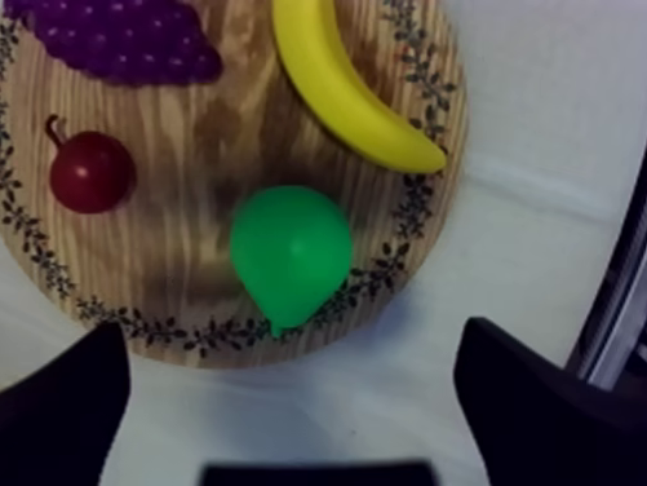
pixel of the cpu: can't see any cpu
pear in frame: yes
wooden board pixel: x=177, y=194
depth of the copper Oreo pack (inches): not found
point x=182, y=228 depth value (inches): 12.6
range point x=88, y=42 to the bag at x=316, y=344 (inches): not visible
